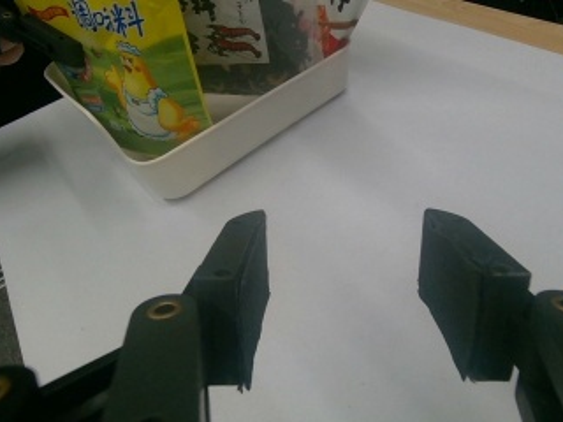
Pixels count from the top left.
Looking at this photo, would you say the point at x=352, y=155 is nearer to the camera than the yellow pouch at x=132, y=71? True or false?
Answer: False
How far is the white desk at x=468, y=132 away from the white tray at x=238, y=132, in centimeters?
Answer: 18.9 cm
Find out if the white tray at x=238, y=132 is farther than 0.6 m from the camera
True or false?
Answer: False
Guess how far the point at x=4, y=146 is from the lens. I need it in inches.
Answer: 17.4 in
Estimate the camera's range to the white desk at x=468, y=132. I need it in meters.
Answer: 0.304 m
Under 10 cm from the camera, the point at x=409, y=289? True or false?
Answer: False
